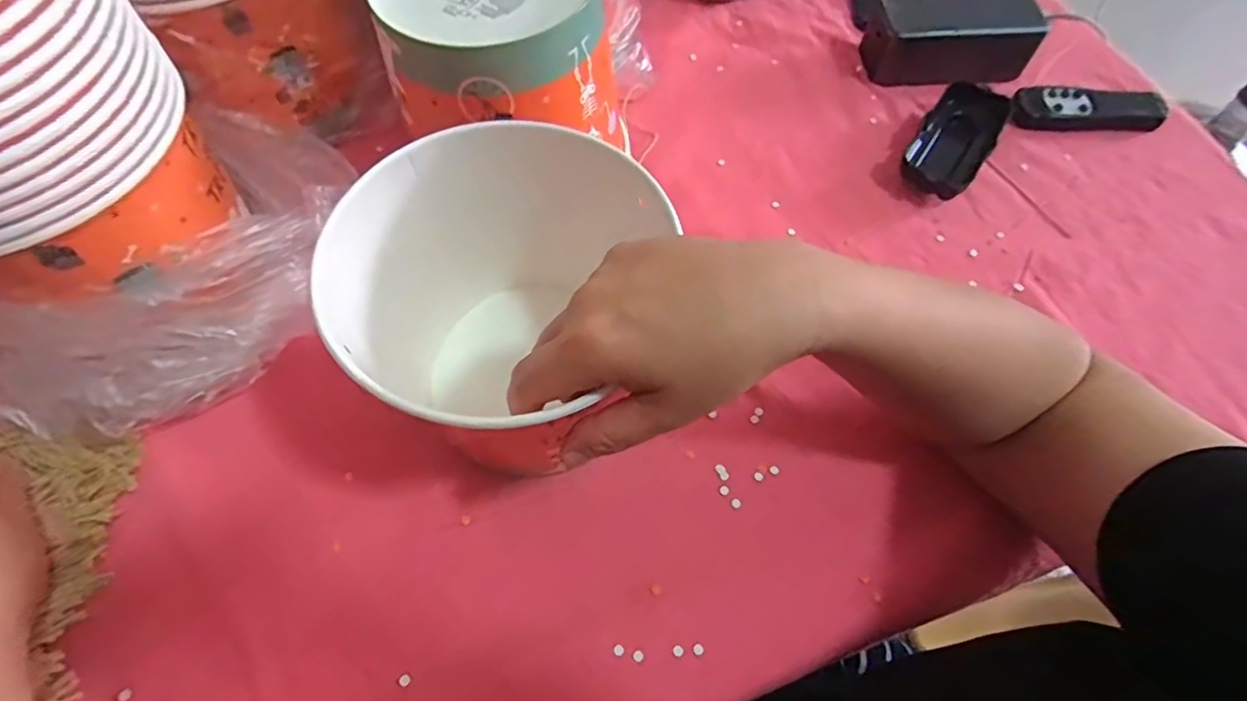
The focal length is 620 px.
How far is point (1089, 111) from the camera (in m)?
0.486
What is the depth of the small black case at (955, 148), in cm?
47.3
